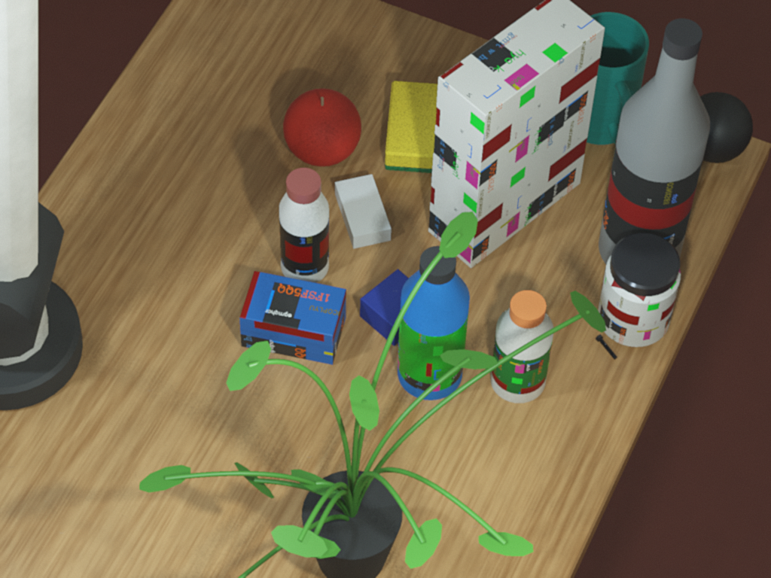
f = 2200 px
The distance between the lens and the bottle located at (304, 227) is 1.91 meters.
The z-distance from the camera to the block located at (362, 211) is 2.01 meters.
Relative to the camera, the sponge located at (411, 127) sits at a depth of 2.06 meters.
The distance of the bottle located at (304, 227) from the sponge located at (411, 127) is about 0.20 meters.
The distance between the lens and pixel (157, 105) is 2.10 meters.
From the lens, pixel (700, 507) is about 2.92 meters away.
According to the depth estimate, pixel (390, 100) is 2.08 meters from the camera.
